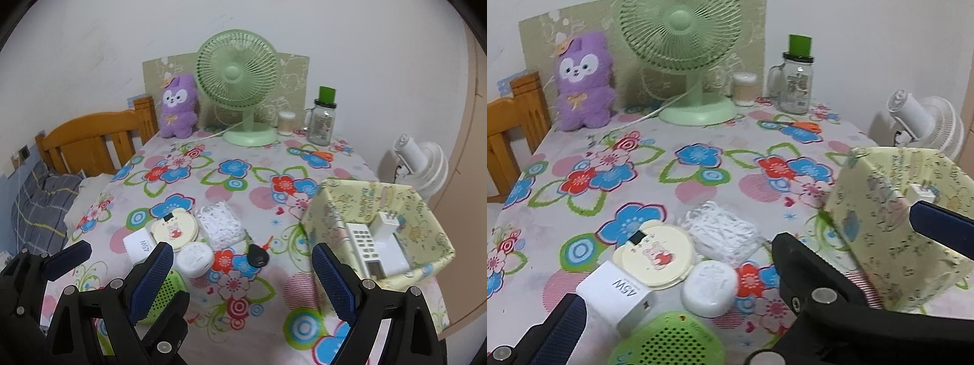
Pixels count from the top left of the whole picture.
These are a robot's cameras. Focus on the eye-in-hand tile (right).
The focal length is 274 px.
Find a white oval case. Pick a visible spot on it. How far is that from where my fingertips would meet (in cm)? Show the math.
Where the fingertips would meet: pixel (691, 291), depth ≈ 13.1 cm
White oval case: pixel (709, 287), depth ≈ 22.6 cm
Forward = object depth - fingertip depth = 22.6 - 13.1 = 9.5 cm
Right of the fingertips ≈ 1.5 cm
Down from the fingertips ≈ 2.2 cm
Distance = √(forward² + right² + down²) = √(9.5² + 1.5² + 2.2²) = 9.9 cm
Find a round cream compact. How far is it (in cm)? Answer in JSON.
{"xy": [654, 256], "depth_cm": 26.5}
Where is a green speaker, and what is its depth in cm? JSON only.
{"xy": [667, 358], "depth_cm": 19.2}
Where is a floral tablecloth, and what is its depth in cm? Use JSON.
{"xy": [645, 176], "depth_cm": 38.9}
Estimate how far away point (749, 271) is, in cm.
26.1
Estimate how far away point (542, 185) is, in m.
0.391
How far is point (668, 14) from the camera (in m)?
0.338
